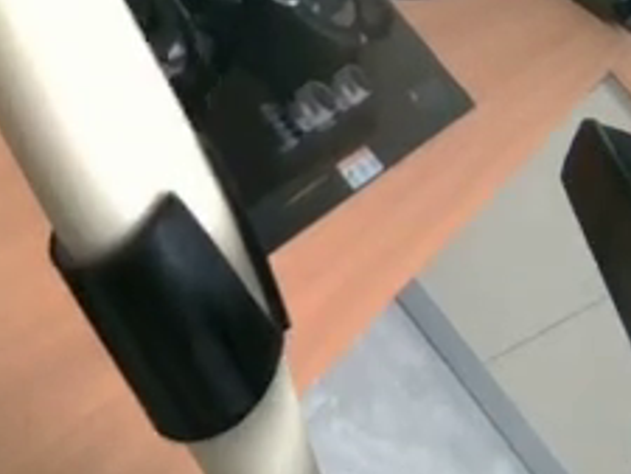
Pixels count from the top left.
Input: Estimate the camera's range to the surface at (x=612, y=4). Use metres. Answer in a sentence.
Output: Along the camera's viewing axis, the surface at (x=612, y=4) is 1.83 meters out.
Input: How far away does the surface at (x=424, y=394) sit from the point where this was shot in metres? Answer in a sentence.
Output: The surface at (x=424, y=394) appears at a camera distance of 2.14 meters.
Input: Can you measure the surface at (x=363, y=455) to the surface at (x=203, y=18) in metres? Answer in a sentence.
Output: The surface at (x=363, y=455) and the surface at (x=203, y=18) are 1.26 meters apart.
